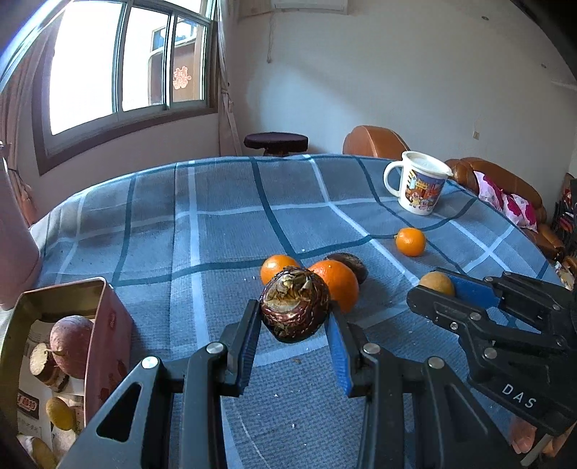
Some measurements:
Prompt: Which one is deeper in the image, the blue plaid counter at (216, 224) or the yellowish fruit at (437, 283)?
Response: the blue plaid counter

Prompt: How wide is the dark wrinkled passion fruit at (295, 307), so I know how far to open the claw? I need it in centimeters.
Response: about 3.4 cm

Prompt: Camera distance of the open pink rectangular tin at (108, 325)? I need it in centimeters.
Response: about 11.2 cm

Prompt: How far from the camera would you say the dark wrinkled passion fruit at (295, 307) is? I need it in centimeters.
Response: about 10.2 cm

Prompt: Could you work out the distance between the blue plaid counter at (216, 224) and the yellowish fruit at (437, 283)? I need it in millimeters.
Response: about 250 mm

